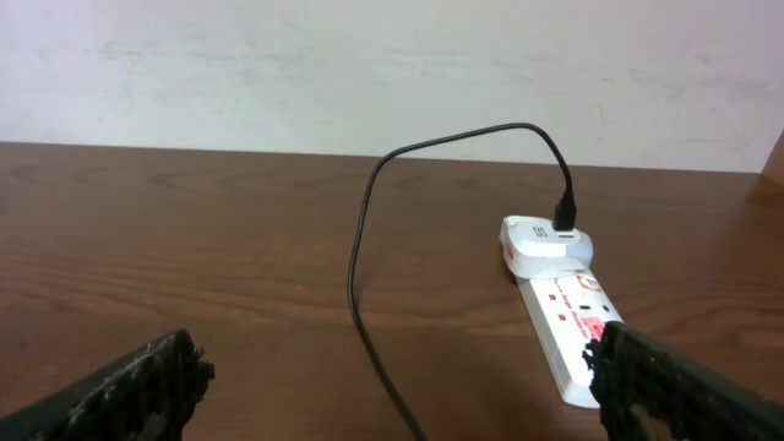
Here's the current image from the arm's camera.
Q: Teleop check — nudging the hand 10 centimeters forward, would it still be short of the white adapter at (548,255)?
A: yes
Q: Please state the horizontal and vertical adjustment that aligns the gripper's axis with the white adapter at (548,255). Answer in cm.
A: right by 13.0 and down by 9.2
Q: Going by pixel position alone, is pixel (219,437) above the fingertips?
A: no
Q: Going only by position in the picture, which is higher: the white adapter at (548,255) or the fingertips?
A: the white adapter at (548,255)
